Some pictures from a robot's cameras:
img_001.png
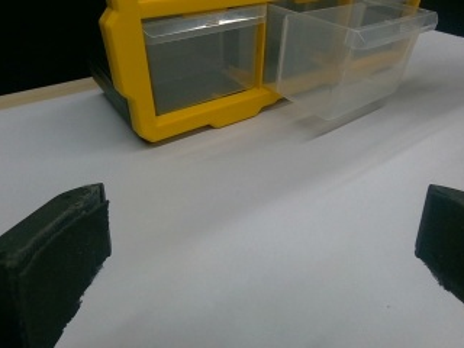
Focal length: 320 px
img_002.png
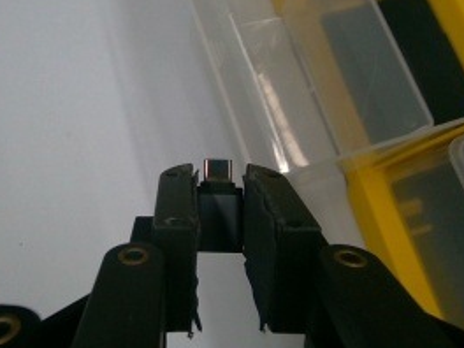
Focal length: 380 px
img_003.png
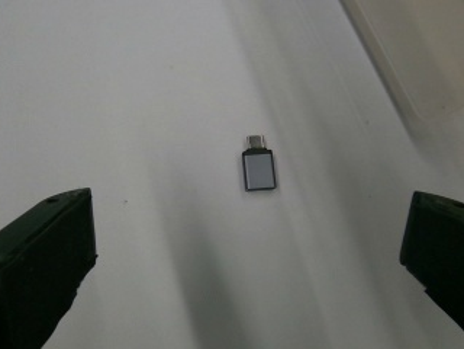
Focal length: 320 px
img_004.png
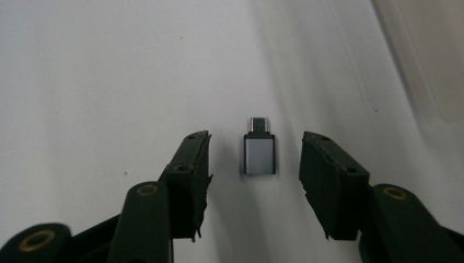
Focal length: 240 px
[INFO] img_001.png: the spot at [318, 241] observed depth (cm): 21.2
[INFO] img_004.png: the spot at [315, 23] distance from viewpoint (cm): 12.4
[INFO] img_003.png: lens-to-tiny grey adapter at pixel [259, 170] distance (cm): 15.0
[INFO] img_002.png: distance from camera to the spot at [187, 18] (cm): 27.4
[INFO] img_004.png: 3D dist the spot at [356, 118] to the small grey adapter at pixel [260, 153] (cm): 5.2
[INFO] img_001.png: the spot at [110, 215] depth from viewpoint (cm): 22.9
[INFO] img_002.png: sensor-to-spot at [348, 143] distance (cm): 25.1
